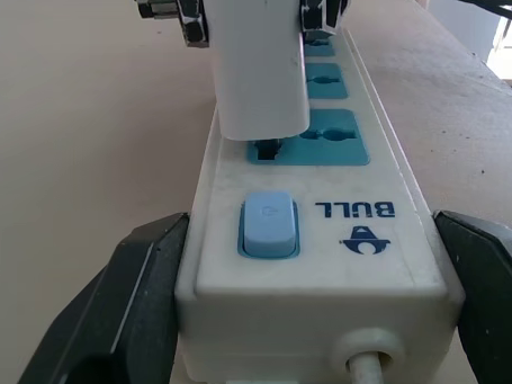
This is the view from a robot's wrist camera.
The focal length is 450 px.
In the real world, how wide is the blue switch seen at (269, 228)?
=> 1.2 cm
Give an estimate of the distance between the blue switch seen at (269, 228) and the power strip seen at (314, 250).
=> 1.0 cm
Along the viewing direction, how far away is the power strip seen at (314, 250)?
A. 4.8 cm B. 2.5 cm C. 9.2 cm D. 1.3 cm
=> C. 9.2 cm
